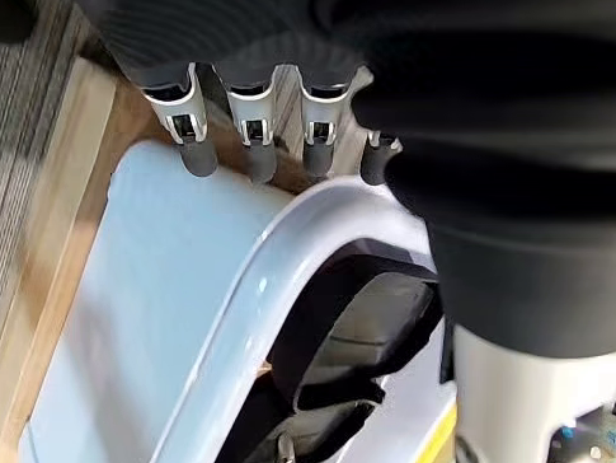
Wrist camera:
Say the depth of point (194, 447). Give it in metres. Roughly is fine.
0.21
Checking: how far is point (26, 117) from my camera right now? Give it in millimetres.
529
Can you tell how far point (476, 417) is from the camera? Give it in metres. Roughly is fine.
0.08
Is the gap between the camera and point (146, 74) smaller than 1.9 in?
no
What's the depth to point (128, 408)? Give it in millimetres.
274
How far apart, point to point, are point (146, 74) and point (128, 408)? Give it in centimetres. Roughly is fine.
26
